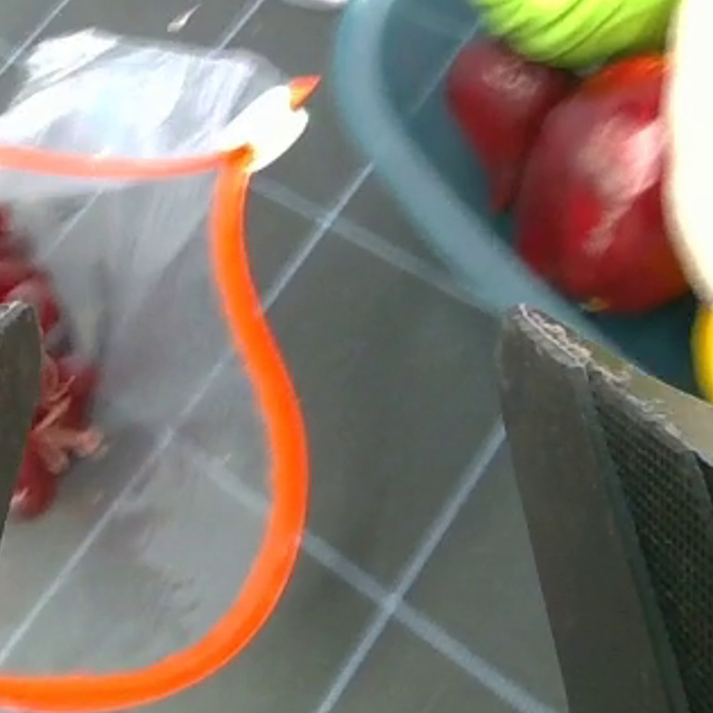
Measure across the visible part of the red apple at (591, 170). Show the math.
Actual span ≈ 7.3 cm
Edges: (583, 84), (605, 309)
Span in pixels = √((605 − 583)² + (309 − 84)²) = 226 px
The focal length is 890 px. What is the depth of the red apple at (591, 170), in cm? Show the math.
Depth = focal length × actual span / span in pixels = 890 × 7.3 / 226 = 28.7 cm
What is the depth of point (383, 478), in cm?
31.1
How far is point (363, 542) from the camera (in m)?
0.302
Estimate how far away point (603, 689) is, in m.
0.103
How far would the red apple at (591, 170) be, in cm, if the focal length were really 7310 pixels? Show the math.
Depth = focal length × actual span / span in pixels = 7310 × 7.3 / 226 = 236.1 cm
